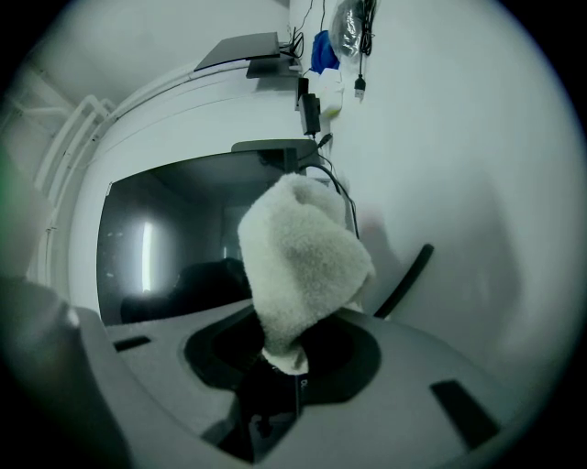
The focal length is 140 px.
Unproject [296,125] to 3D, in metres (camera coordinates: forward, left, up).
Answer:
(0.461, -0.036, 0.419)

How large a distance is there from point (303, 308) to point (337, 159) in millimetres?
292

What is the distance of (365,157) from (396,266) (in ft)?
0.502

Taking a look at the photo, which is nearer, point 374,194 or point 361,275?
point 361,275

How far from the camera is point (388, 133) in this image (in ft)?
0.383

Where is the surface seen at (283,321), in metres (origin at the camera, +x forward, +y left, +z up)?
(0.072, 0.002, -0.051)

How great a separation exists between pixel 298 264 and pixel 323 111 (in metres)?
0.339

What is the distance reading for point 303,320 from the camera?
0.069m

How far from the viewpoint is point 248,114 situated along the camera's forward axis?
0.479 meters

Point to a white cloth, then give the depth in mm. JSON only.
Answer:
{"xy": [303, 256], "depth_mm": 71}

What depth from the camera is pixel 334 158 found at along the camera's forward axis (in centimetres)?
28.0

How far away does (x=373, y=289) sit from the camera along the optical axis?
6.83 inches

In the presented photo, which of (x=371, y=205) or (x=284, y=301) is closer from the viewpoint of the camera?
(x=284, y=301)

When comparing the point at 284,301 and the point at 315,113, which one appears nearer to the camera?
the point at 284,301

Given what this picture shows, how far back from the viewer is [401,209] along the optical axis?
0.399 ft

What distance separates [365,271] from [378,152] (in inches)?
6.27

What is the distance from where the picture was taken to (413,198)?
0.342ft

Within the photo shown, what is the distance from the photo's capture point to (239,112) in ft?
1.585
